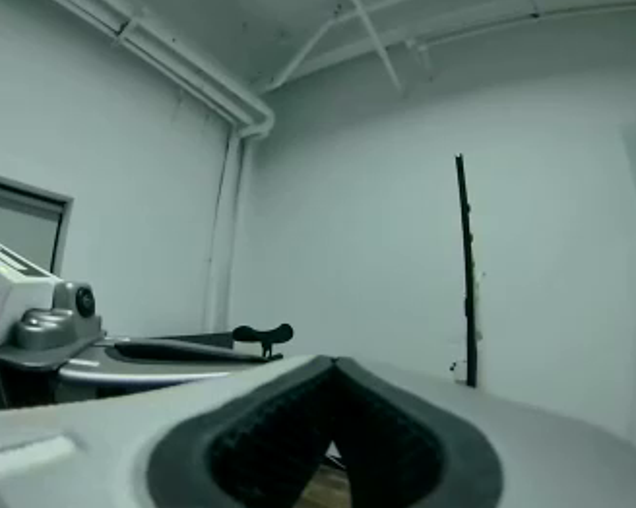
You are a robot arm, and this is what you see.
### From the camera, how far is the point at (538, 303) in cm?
153 cm

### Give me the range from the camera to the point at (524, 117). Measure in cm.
165 cm

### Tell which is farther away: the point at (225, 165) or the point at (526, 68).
the point at (225, 165)

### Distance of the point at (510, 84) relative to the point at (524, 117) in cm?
31 cm

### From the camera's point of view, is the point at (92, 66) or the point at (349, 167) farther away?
the point at (349, 167)

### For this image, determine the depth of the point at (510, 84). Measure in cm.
171 cm

